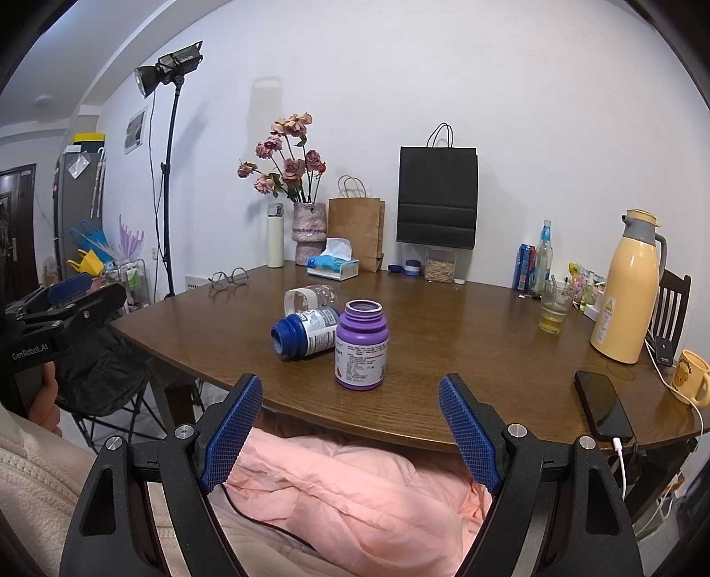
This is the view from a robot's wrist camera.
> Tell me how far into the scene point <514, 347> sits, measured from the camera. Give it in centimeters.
Roughly 43.5 cm
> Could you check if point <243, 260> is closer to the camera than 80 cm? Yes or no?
No
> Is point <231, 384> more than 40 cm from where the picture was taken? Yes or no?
No
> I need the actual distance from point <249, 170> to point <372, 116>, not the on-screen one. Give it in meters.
Roughly 0.526 m
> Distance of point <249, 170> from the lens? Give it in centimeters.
Roughly 93.8 cm
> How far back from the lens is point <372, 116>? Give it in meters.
Roughly 0.874 m
